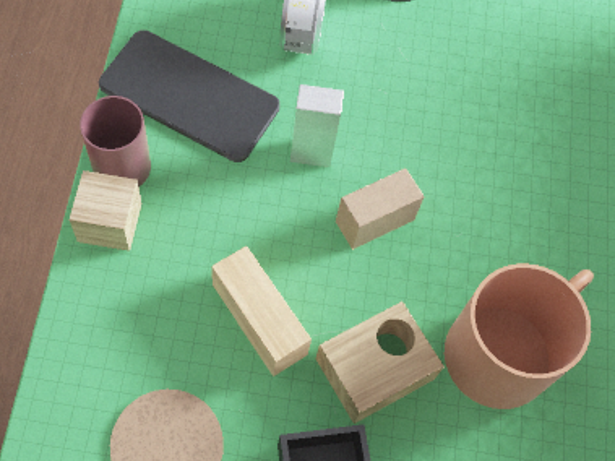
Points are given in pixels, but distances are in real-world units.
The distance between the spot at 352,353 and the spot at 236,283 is 10.5 centimeters.
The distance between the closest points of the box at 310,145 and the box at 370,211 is 4.8 centimeters.
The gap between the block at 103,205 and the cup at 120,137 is 0.7 centimeters.
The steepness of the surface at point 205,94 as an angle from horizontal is 0 degrees.
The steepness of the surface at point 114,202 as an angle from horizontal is 0 degrees.
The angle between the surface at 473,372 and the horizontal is 90 degrees.
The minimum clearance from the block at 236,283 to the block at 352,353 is 0.7 centimeters.
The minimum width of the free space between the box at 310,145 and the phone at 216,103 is 2.5 centimeters.
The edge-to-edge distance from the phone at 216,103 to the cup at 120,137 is 2.8 centimeters.
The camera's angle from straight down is 24 degrees.
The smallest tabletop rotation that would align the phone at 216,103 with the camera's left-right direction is 29 degrees.
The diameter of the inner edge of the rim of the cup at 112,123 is 4.8 centimeters.
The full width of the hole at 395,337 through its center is 3.0 centimeters.
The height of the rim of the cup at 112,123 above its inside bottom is 6.9 centimeters.
